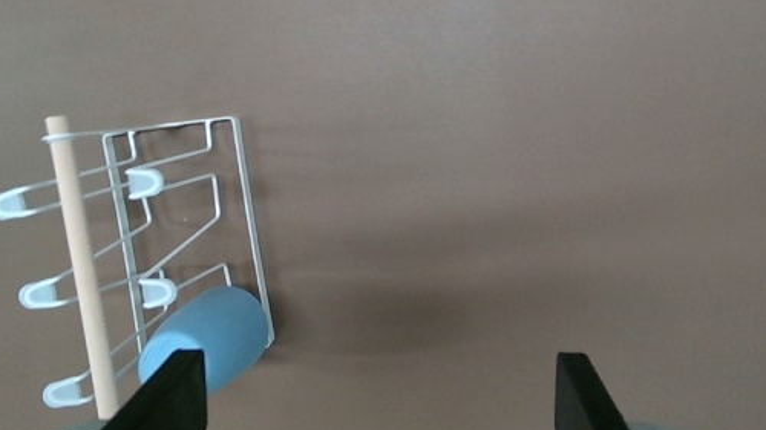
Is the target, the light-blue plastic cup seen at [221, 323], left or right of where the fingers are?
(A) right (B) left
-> B
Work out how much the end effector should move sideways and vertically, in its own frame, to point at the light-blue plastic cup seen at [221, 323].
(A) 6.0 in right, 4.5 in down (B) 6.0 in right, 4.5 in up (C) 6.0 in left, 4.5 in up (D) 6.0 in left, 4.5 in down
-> D
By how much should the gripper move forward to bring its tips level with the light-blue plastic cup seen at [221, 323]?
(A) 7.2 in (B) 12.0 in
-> B
